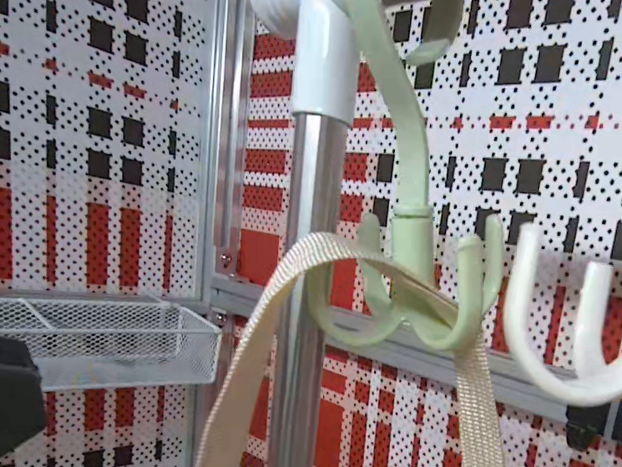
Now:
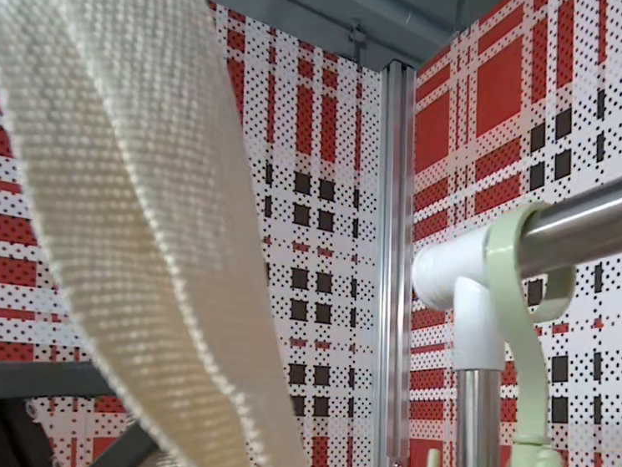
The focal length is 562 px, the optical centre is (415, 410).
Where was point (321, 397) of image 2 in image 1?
[131, 159]
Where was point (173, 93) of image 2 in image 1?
out of view
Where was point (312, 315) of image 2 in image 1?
[120, 47]
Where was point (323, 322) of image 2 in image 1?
[136, 60]
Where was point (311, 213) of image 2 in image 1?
out of view
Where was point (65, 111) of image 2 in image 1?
out of view
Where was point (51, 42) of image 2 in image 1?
out of view
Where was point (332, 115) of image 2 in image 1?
out of view
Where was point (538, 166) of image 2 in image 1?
out of view
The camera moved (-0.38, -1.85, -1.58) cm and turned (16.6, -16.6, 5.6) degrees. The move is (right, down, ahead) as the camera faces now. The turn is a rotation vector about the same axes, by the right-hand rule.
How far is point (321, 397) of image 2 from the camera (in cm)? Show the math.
In image 1: (131, 159)
Lens distortion: small, but non-square pixels can throw off triangulation
Estimated depth ~ 66.0 cm
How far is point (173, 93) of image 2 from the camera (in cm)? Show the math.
In image 1: out of view, so can't triangulate
Estimated depth ~ 8.0 cm
